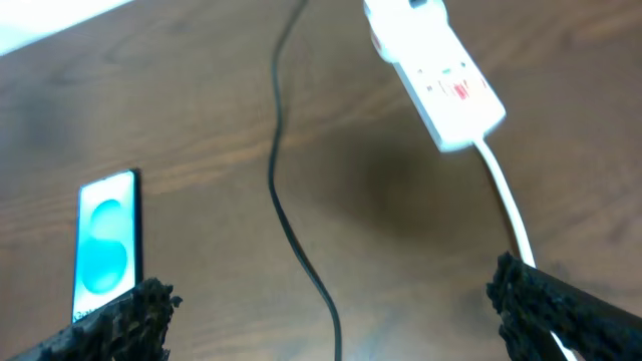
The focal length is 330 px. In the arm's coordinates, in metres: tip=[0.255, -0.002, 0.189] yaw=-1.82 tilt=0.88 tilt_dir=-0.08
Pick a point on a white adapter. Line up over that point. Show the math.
White adapter: pixel (417, 44)
Where the gripper would land: (364, 319)
Gap right in the picture ≈ 0.065 m
Gap up in the picture ≈ 0.234 m
Picture right, in the arm's axes = (cos(yaw), sin(yaw)) = (cos(-1.82), sin(-1.82)) = (-0.247, -0.969)
Picture up, in the arm's axes = (-sin(yaw), cos(yaw)) = (0.969, -0.247)
Move = gap right × picture right + gap up × picture up = 0.065 × (-0.247, -0.969) + 0.234 × (0.969, -0.247) = (0.211, -0.121) m
Target = tip + move = (0.255, -0.002) + (0.211, -0.121) = (0.466, -0.123) m
Length of the move = √(0.211² + (-0.121)²) = 0.243 m
Lined up before moving (within 0.02 m)? 0.243 ≥ 0.02, so no
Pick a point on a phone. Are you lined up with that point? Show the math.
Phone: pixel (107, 275)
Where the gripper would land: (364, 319)
Gap right in the picture ≈ -0.253 m
Gap up in the picture ≈ 0.038 m
Picture right, in the arm's axes = (cos(yaw), sin(yaw)) = (cos(-1.82), sin(-1.82)) = (-0.247, -0.969)
Picture up, in the arm's axes = (-sin(yaw), cos(yaw)) = (0.969, -0.247)
Move = gap right × picture right + gap up × picture up = -0.253 × (-0.247, -0.969) + 0.038 × (0.969, -0.247) = (0.099, 0.236) m
Target = tip + move = (0.255, -0.002) + (0.099, 0.236) = (0.354, 0.234) m
Length of the move = √(0.099² + 0.236²) = 0.256 m
Lined up (within 0.02 m)? 0.256 ≥ 0.02, so no
